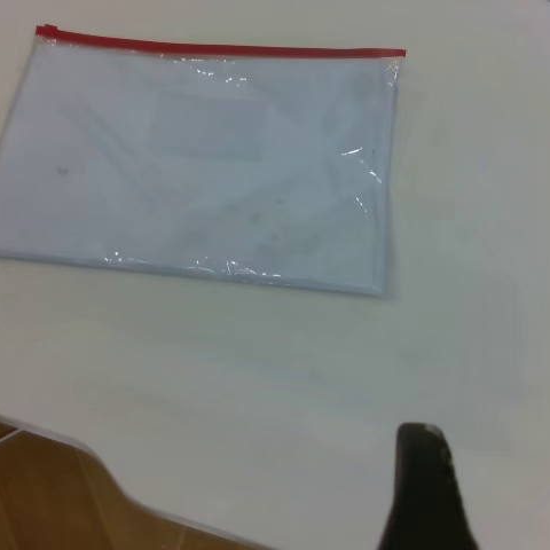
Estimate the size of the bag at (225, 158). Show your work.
Real span ≈ 31.2 cm
Edge pixels: (1, 139), (388, 172)
Apparent span = √((388 − 1)² + (172 − 139)²) = 388 px
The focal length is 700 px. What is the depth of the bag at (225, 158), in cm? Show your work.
Depth = focal length × real span ÷ apparent span = 700 × 31.2 ÷ 388 = 56.3 cm
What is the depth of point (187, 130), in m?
0.579
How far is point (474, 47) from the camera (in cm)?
65.0
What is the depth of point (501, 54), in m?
0.648
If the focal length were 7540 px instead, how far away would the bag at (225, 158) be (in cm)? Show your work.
Depth = focal length × real span ÷ apparent span = 7540 × 31.2 ÷ 388 = 606.3 cm
